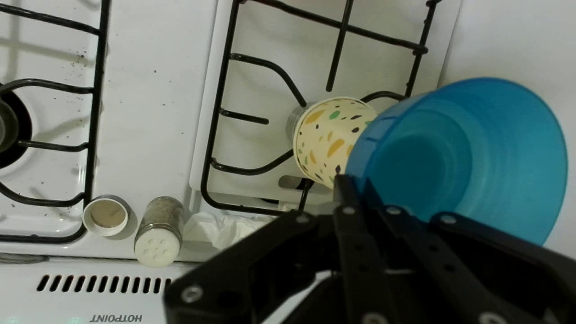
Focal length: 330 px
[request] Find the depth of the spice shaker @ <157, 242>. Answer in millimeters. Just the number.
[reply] 304
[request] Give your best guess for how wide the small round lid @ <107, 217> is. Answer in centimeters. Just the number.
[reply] 4.4
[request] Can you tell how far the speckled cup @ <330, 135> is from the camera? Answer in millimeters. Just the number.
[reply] 247
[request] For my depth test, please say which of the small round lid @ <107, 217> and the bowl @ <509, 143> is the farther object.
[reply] small round lid
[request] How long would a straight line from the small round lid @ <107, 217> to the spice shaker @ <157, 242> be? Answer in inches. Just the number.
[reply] 4.1
